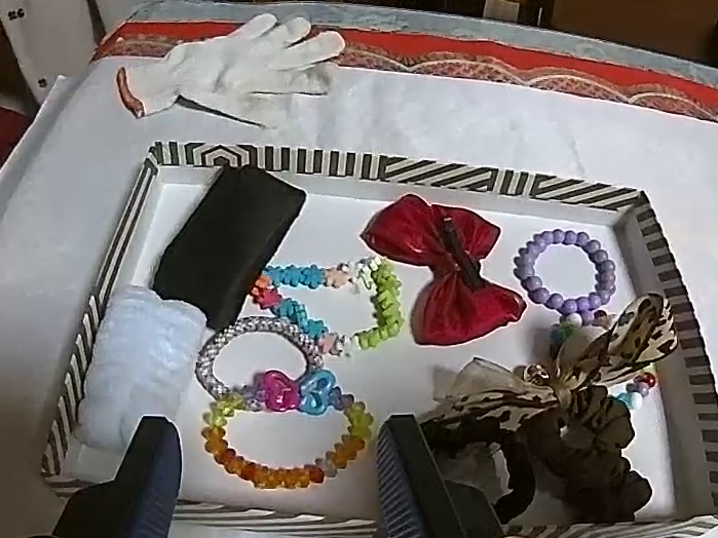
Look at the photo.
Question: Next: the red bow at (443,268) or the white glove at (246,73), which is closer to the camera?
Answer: red bow

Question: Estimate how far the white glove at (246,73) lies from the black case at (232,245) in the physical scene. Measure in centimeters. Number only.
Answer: 21.1

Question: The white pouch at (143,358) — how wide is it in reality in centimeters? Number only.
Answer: 4.7

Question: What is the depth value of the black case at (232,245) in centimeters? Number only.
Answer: 34.6

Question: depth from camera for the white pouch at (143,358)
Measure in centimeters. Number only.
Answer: 29.2

